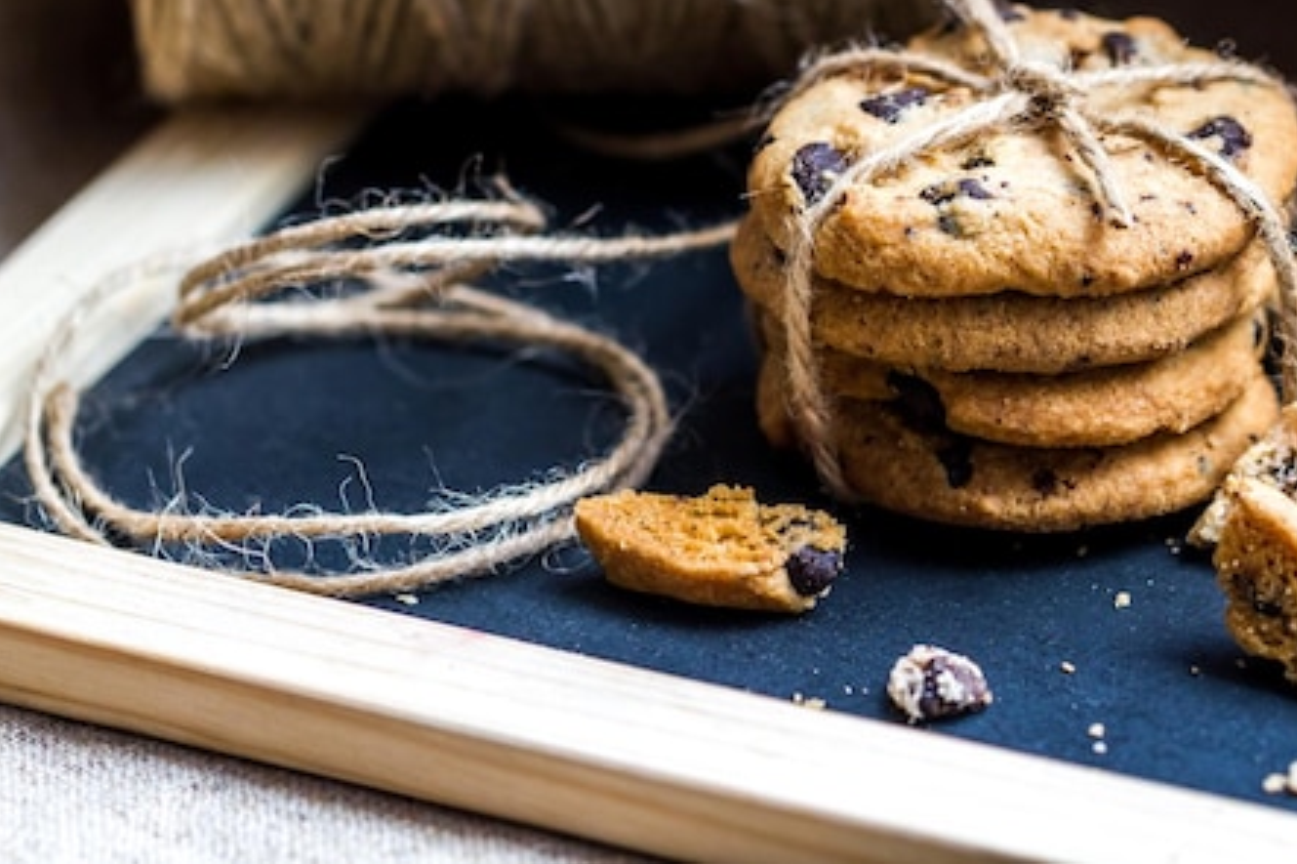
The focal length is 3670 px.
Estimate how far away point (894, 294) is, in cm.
42.5
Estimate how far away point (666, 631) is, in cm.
42.4
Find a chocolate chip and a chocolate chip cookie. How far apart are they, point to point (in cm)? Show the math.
Chocolate chip: at (938, 683), depth ≈ 40.9 cm
Chocolate chip cookie: at (1029, 168), depth ≈ 42.9 cm
Offset in the image plane ≈ 5.9 cm
Depth offset = 42.9 - 40.9 = 2.0 cm
Distance = sqrt(offset in the image plane^2 + depth offset^2) = sqrt(5.9^2 + 2.0^2) = 6.2 cm
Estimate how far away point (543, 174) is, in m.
0.52
